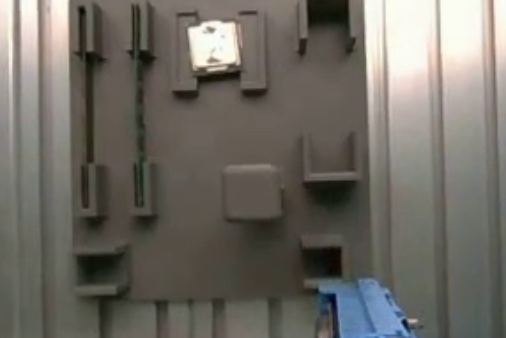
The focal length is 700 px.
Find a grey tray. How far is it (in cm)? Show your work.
Location: (220, 145)
Opposite edges: (71, 147), (364, 141)
Size in pixels = √((364 - 71)² + (147 - 141)²) = 293 px
Physical size ≈ 20.4 cm
Depth = focal length · physical size / size in pixels = 700 · 20.4 / 293 = 48.7 cm
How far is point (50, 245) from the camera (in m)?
0.491
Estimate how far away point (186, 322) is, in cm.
49.3
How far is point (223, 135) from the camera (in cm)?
49.0
